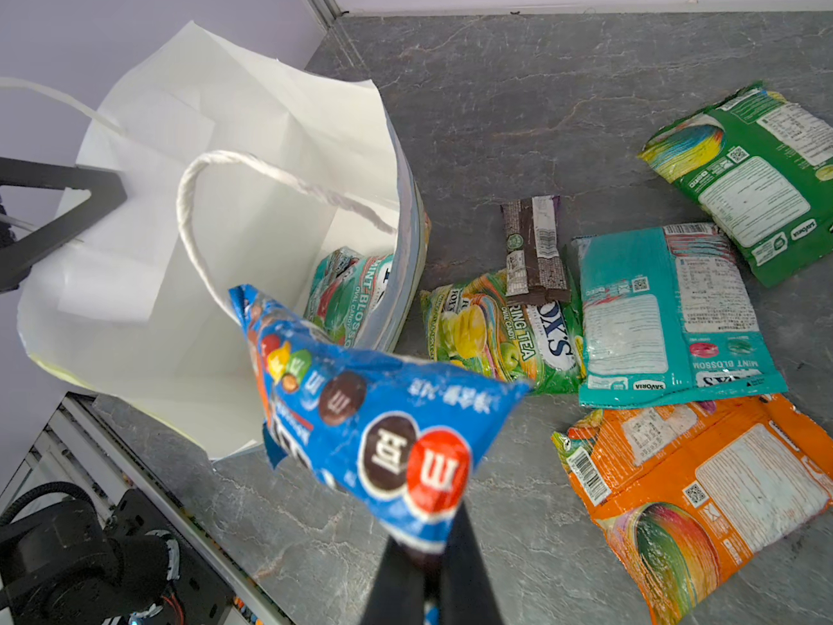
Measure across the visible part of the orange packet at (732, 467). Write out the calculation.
True size ≈ 16.2 cm
Edge pixels: (606, 538), (814, 422)
Size in pixels = sqrt((814 - 606)^2 + (538 - 422)^2) = 238 px
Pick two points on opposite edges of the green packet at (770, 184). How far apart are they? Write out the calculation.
True size ≈ 12.4 cm
Edge pixels: (724, 229), (830, 126)
Size in pixels = sqrt((830 - 724)^2 + (229 - 126)^2) = 148 px
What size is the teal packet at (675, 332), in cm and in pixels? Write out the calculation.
True size ≈ 13.6 cm
Edge pixels: (664, 227), (684, 403)
Size in pixels = sqrt((684 - 664)^2 + (403 - 227)^2) = 177 px
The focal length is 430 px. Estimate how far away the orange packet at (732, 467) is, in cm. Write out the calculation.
Distance = focal length * true size / size in pixels = 430 * 16.2 / 238 = 29.3 cm
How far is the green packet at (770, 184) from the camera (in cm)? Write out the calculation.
Distance = focal length * true size / size in pixels = 430 * 12.4 / 148 = 36.0 cm
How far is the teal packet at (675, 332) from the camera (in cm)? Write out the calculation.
Distance = focal length * true size / size in pixels = 430 * 13.6 / 177 = 33.0 cm
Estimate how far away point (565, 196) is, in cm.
45.7
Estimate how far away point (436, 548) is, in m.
0.07
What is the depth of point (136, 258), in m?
0.26
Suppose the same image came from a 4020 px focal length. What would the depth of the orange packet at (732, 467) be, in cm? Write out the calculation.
Distance = focal length * true size / size in pixels = 4020 * 16.2 / 238 = 273.6 cm
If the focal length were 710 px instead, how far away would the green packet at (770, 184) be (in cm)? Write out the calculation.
Distance = focal length * true size / size in pixels = 710 * 12.4 / 148 = 59.5 cm
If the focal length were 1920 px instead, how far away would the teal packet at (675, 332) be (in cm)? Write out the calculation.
Distance = focal length * true size / size in pixels = 1920 * 13.6 / 177 = 147.5 cm
